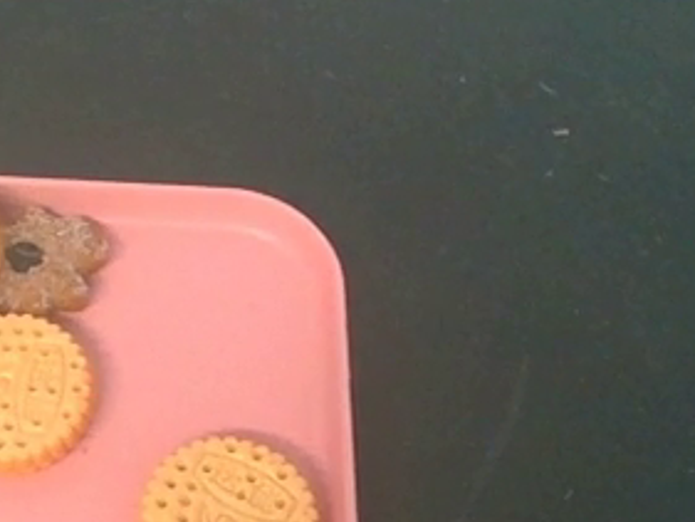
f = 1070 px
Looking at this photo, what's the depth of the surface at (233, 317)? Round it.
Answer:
32cm
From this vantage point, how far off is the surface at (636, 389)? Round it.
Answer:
34cm
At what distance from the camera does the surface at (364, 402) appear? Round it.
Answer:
32cm
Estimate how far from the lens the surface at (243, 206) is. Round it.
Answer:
34cm
